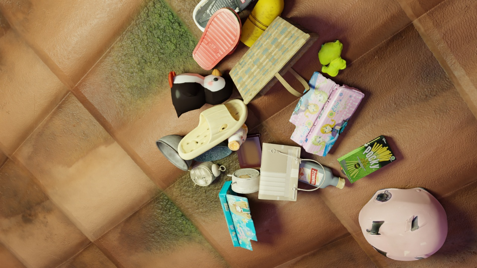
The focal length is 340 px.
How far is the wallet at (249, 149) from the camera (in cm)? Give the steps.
Opposite edges: (249, 134), (250, 168)
Actual span ~ 11.2 cm
Span in the image = sqrt((250 - 249)**2 + (168 - 134)**2) = 34 px
Depth = focal length * actual span / span in the image = 340 * 11.2 / 34 = 112.0 cm
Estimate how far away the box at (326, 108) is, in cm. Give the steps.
Opposite edges: (344, 85), (308, 152)
Actual span ~ 22.7 cm
Span in the image = sqrt((344 - 308)**2 + (152 - 85)**2) = 76 px
Depth = focal length * actual span / span in the image = 340 * 22.7 / 76 = 101.6 cm
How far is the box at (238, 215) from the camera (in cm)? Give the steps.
Opposite edges: (228, 180), (247, 249)
Actual span ~ 24.6 cm
Span in the image = sqrt((247 - 228)**2 + (249 - 180)**2) = 72 px
Depth = focal length * actual span / span in the image = 340 * 24.6 / 72 = 116.2 cm
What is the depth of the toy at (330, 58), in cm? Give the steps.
Opposite edges: (328, 42), (336, 76)
Actual span ~ 9.7 cm
Span in the image = sqrt((336 - 328)**2 + (76 - 42)**2) = 35 px
Depth = focal length * actual span / span in the image = 340 * 9.7 / 35 = 94.2 cm
